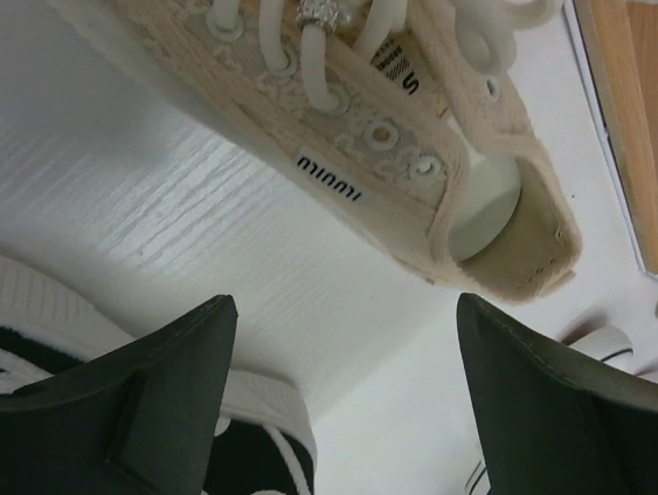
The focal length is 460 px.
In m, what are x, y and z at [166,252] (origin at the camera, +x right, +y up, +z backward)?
(-0.069, -0.002, -0.196)

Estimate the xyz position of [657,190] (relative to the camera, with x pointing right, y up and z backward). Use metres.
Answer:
(0.235, 0.041, -0.316)

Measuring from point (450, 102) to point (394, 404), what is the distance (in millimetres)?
267

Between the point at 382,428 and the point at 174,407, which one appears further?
the point at 382,428

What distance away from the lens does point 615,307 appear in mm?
416

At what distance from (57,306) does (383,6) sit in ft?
0.512

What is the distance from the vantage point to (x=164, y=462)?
0.093 m

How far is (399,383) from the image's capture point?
0.325 m

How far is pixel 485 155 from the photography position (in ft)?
0.425

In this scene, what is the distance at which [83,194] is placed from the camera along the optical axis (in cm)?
17.0

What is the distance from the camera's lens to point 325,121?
12.1 centimetres

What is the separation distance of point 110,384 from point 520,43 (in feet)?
0.739

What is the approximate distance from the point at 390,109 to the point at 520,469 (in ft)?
0.286

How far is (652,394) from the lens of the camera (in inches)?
2.55

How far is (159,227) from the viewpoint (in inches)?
7.45

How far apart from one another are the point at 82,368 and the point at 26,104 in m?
0.104

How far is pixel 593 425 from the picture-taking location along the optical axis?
6.4 centimetres

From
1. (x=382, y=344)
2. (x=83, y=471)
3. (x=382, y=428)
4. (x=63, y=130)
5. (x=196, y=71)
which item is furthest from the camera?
(x=382, y=428)

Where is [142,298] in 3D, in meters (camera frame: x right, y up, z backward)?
(-0.082, -0.023, -0.203)

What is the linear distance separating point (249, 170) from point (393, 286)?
4.61 inches

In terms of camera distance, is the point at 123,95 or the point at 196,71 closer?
the point at 196,71

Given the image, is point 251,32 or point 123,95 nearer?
point 251,32

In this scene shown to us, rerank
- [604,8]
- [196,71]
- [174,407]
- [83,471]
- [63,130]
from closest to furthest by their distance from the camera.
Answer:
1. [83,471]
2. [174,407]
3. [196,71]
4. [63,130]
5. [604,8]
